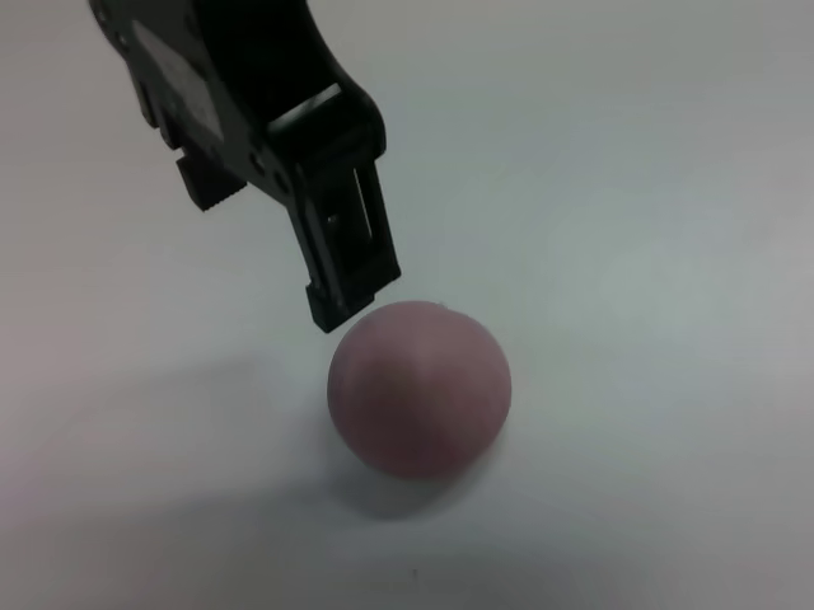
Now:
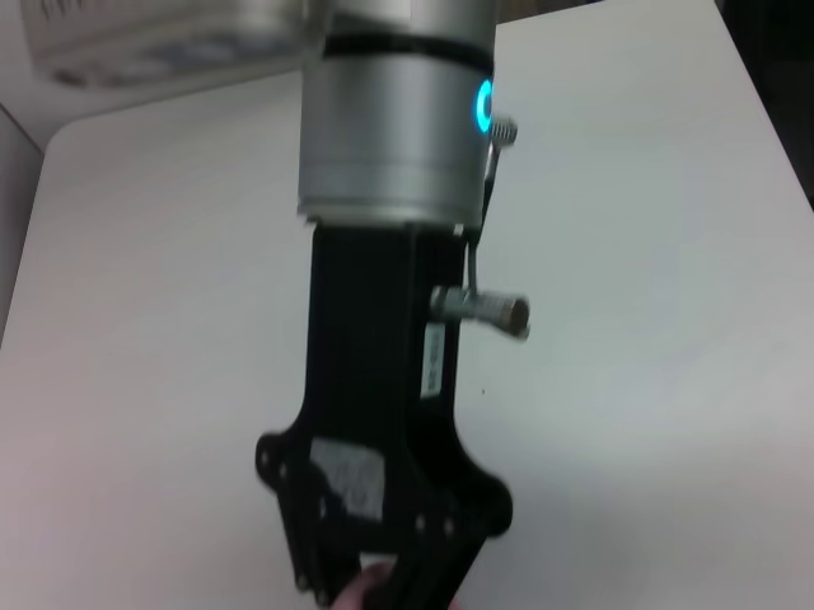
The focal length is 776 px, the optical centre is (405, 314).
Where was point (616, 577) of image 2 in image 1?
[642, 569]
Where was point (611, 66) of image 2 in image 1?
out of view
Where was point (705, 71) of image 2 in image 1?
out of view
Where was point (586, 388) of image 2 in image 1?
[600, 287]
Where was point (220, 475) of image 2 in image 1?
[54, 430]
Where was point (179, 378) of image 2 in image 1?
out of view
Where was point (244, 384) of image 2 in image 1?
[86, 290]
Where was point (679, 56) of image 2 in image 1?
out of view
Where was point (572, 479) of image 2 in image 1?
[578, 425]
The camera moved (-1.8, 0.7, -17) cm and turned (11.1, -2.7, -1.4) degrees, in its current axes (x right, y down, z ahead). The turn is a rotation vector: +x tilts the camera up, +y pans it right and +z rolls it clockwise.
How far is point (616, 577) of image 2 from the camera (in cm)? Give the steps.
In image 1: (642, 569)
Lens distortion: small
With the camera's turn undone = (642, 569) rotated by (-11.1, 2.7, 1.4) degrees = (697, 762)
Parallax in y = 762 − 577 = 185 px
Pixels from centre = 762 − 314 = 448 px
Depth = (focal length × move down − pixels from centre × move ahead) ÷ parallax = (776 × 0.7 − 448 × (-17)) ÷ 185 = (543.2 − (-7616)) ÷ 185 = 8159.2 ÷ 185 = 44.1 cm
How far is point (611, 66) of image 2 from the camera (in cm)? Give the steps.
In image 1: out of view, so can't triangulate
Depth ≈ 57.8 cm
